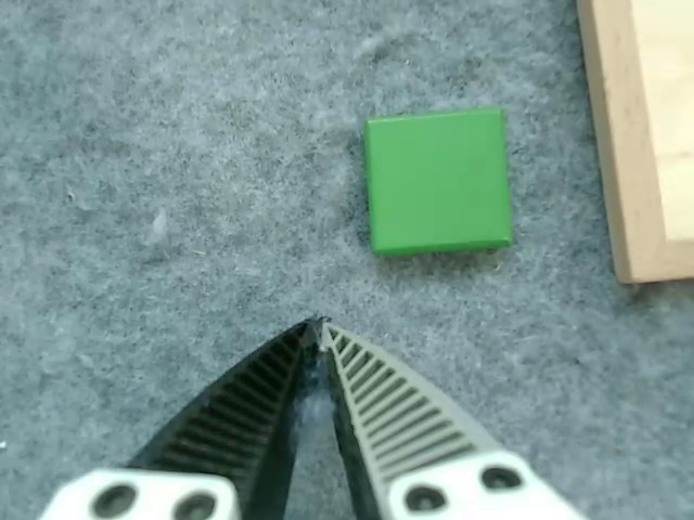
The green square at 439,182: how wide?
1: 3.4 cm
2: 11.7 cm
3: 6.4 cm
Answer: 1
